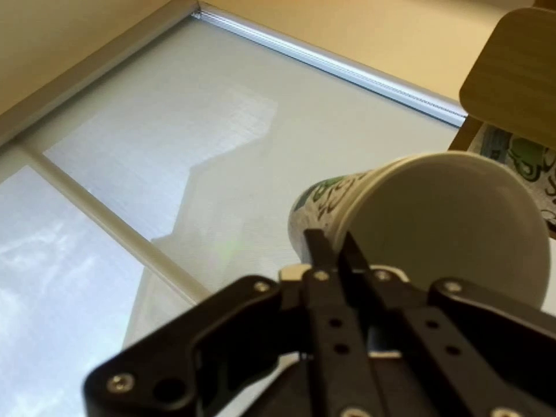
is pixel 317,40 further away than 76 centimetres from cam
Yes
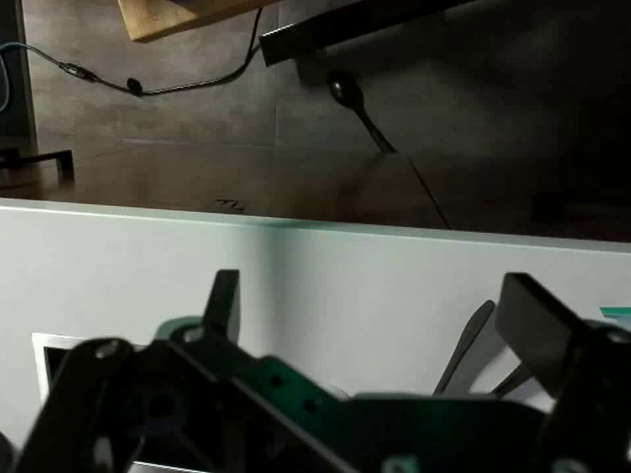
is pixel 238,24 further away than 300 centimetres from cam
No
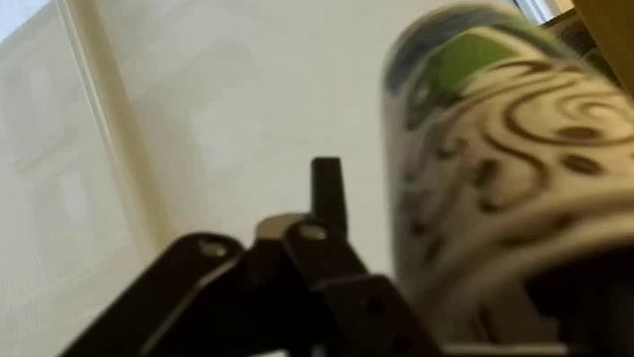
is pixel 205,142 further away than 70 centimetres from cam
Yes
